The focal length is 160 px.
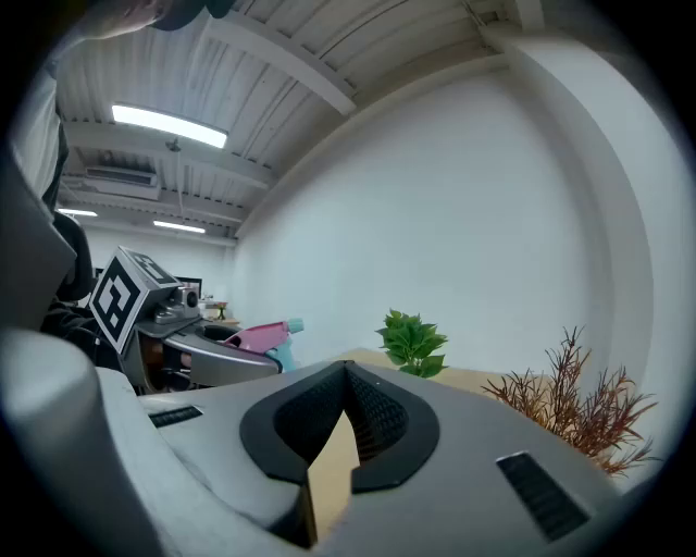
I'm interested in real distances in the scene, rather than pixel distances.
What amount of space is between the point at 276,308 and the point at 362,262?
1421mm

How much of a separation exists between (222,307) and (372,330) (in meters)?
2.230

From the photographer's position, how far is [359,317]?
1.190m

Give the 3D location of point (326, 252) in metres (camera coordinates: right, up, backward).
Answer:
(-0.202, 0.224, -1.494)

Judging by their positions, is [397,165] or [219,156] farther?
[219,156]

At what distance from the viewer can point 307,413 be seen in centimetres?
6.7

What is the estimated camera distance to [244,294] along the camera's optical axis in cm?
298.0

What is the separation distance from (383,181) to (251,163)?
2.704 metres

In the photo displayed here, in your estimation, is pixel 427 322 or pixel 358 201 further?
pixel 358 201

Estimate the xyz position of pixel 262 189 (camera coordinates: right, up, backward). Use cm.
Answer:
(-180.4, 183.4, -297.7)

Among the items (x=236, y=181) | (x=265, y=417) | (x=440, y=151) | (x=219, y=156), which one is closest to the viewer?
(x=265, y=417)

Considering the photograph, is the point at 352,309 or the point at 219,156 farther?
the point at 219,156

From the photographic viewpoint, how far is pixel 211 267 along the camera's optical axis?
408.5 centimetres

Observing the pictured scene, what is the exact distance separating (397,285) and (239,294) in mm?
3456

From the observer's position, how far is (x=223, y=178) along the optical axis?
8.640 ft

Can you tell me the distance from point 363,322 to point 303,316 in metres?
0.755

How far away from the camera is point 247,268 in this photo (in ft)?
9.712

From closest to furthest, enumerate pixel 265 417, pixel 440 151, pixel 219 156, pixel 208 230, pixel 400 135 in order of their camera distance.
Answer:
pixel 265 417 < pixel 440 151 < pixel 400 135 < pixel 219 156 < pixel 208 230

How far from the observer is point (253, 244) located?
2.860 m

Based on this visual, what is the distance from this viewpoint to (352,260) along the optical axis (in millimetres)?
1284

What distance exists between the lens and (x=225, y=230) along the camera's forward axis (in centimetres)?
419.9

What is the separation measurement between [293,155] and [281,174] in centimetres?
45.4

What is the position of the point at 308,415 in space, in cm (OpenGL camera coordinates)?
(-2.0, -7.0, -6.8)
